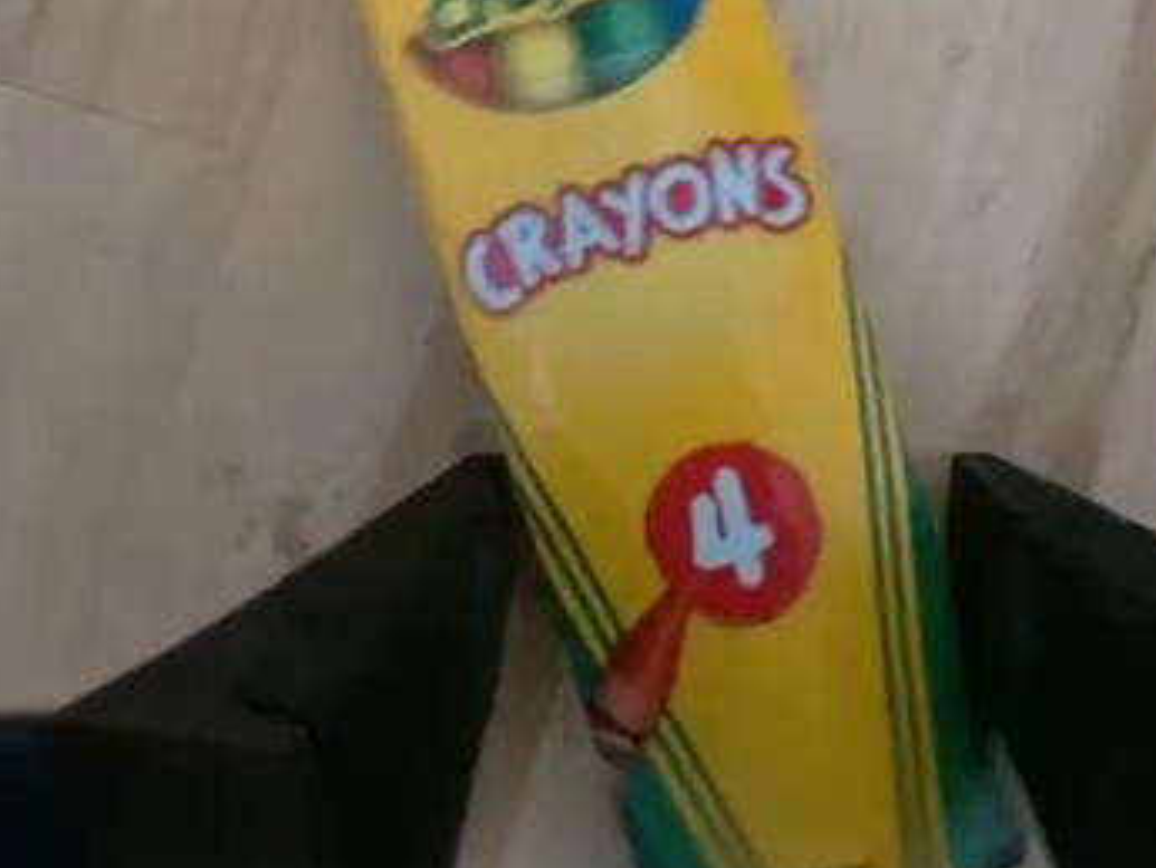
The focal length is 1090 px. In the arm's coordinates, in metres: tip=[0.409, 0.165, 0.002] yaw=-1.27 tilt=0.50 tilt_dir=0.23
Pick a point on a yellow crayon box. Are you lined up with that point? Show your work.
Yellow crayon box: at (668, 340)
Going straight down, the gripper lands at: (729, 489)
Offset right in the image ≈ -0.008 m
Offset up in the image ≈ 0.012 m
Image right, in the arm's axes = (cos(yaw), sin(yaw)) = (cos(-1.27), sin(-1.27)) = (0.296, -0.955)
Image up, in the arm's axes = (-sin(yaw), cos(yaw)) = (0.955, 0.296)
Move = offset right · image right + offset up · image up = -0.008 · (0.296, -0.955) + 0.012 · (0.955, 0.296) = (0.009, 0.011) m
Goal = tip + move = (0.409, 0.165) + (0.009, 0.011) = (0.418, 0.176) m
Distance to move = √(0.009² + 0.011²) = 0.014 m
Lined up (within 0.02 m)? 0.014 < 0.02, so yes
